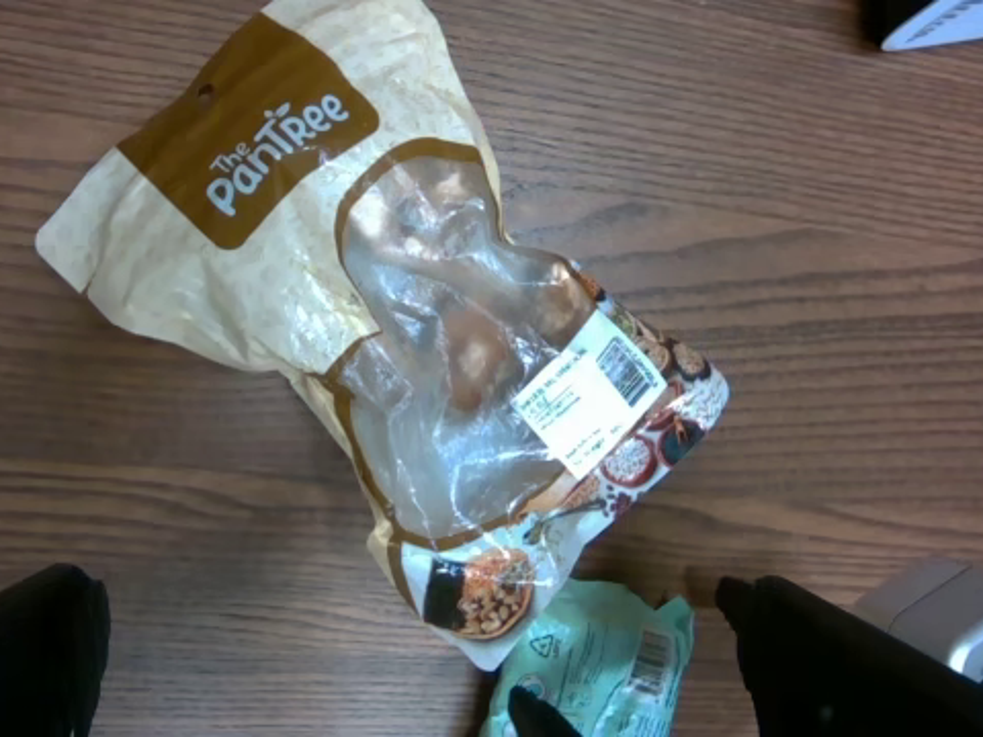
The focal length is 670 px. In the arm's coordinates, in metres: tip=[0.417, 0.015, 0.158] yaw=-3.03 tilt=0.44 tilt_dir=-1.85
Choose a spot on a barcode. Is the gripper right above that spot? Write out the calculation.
Barcode: pixel (627, 369)
Where the gripper would land: (346, 450)
Error right in the picture ~ 0.099 m
Error up in the picture ~ 0.027 m
Picture right, in the arm's axes = (cos(yaw), sin(yaw)) = (cos(-3.03), sin(-3.03)) = (-0.994, -0.111)
Picture up, in the arm's axes = (-sin(yaw), cos(yaw)) = (0.111, -0.994)
Move = error right * picture right + error up * picture up = 0.099 * (-0.994, -0.111) + 0.027 * (0.111, -0.994) = (-0.095, -0.038) m
Target = tip + move = (0.417, 0.015) + (-0.095, -0.038) = (0.322, -0.023) m
Distance to move = sqrt((-0.095)**2 + (-0.038)**2) = 0.102 m
Lined up (within 0.02 m)? 0.102 >= 0.02, so no
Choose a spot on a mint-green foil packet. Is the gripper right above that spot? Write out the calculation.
Mint-green foil packet: pixel (601, 656)
Where the gripper would land: (346, 450)
Error right in the picture ~ 0.100 m
Error up in the picture ~ -0.086 m
Picture right, in the arm's axes = (cos(yaw), sin(yaw)) = (cos(-3.03), sin(-3.03)) = (-0.994, -0.111)
Picture up, in the arm's axes = (-sin(yaw), cos(yaw)) = (0.111, -0.994)
Move = error right * picture right + error up * picture up = 0.100 * (-0.994, -0.111) + (-0.086) * (0.111, -0.994) = (-0.109, 0.074) m
Target = tip + move = (0.417, 0.015) + (-0.109, 0.074) = (0.308, 0.089) m
Distance to move = sqrt((-0.109)**2 + 0.074**2) = 0.132 m
Lined up (within 0.02 m)? 0.132 >= 0.02, so no
